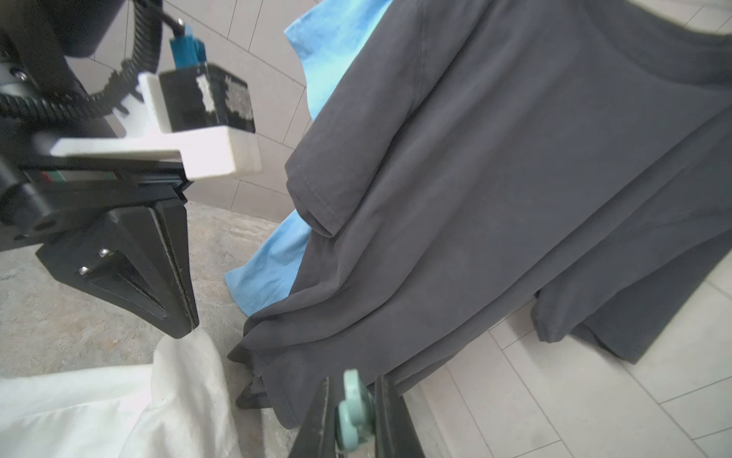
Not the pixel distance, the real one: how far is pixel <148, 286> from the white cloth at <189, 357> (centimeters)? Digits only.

13.4

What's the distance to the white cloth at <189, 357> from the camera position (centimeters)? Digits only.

26.5

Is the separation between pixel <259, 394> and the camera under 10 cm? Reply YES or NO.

NO

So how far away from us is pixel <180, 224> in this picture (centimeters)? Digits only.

16.9

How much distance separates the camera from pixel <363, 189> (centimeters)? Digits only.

30.4

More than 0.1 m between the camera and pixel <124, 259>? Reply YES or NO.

YES

